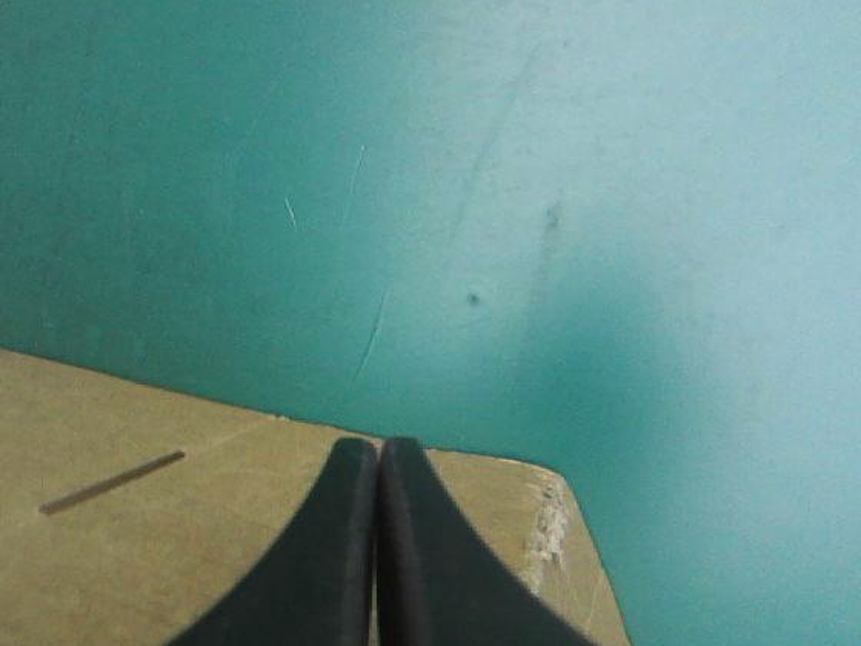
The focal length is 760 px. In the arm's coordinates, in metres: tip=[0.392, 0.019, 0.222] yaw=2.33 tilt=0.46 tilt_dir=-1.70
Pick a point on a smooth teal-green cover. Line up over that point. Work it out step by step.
Smooth teal-green cover: pixel (500, 206)
Spot straight below the gripper: (495, 384)
Gap right in the picture ≈ 0.001 m
Gap up in the picture ≈ 0.060 m
Picture right, in the arm's axes = (cos(yaw), sin(yaw)) = (cos(2.33), sin(2.33)) = (-0.688, 0.725)
Picture up, in the arm's axes = (-sin(yaw), cos(yaw)) = (-0.725, -0.688)
Move = gap right * picture right + gap up * picture up = 0.001 * (-0.688, 0.725) + 0.060 * (-0.725, -0.688) = (-0.044, -0.041) m
Target = tip + move = (0.392, 0.019) + (-0.044, -0.041) = (0.348, -0.022) m
Length of the move = sqrt((-0.044)^2 + (-0.041)^2) = 0.060 m
Lined up to begin with (within 0.02 m)? 0.060 >= 0.02, so no
